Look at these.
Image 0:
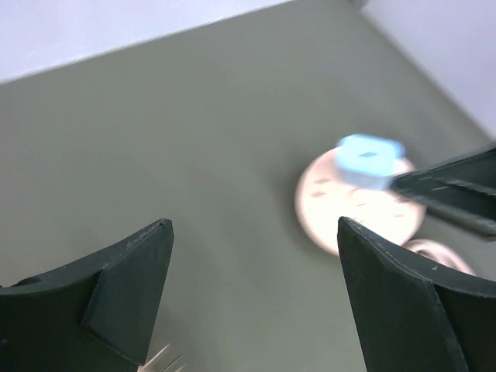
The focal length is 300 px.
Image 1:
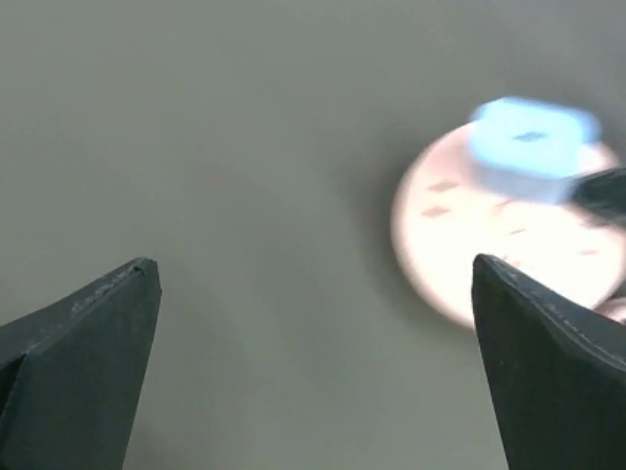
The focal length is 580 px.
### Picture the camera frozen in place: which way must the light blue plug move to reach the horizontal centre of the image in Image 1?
Left

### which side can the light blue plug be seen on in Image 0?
Right

